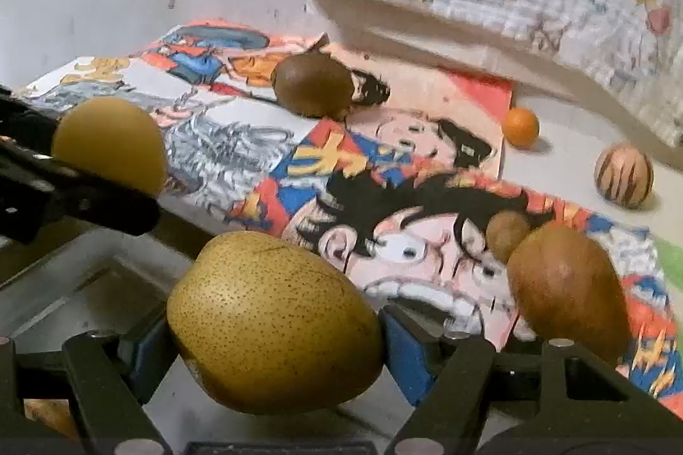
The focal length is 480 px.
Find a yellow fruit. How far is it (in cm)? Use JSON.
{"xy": [272, 330], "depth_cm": 11.1}
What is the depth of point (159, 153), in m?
0.207
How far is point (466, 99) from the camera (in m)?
0.421
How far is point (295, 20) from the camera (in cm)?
49.7
